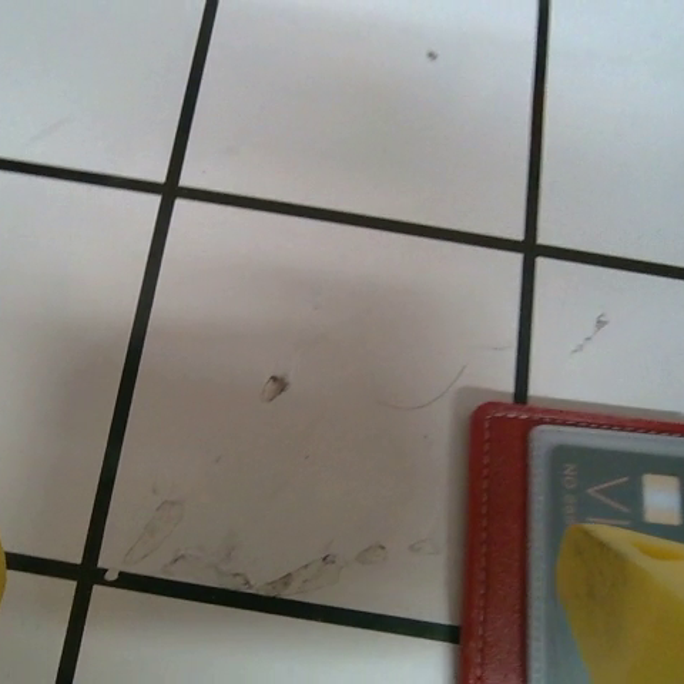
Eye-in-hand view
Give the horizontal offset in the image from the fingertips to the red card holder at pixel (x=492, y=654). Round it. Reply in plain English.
The lateral offset of the red card holder from the gripper fingertips is 5 centimetres right.
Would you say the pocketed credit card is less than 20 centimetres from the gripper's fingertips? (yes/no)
Yes
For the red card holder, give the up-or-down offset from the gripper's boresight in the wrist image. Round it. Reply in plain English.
Aligning the fingers with the red card holder, as seen in the wrist camera, takes a vertical move of 5 centimetres down.
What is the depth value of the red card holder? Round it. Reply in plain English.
The red card holder lies at roughly 13 centimetres from the camera.
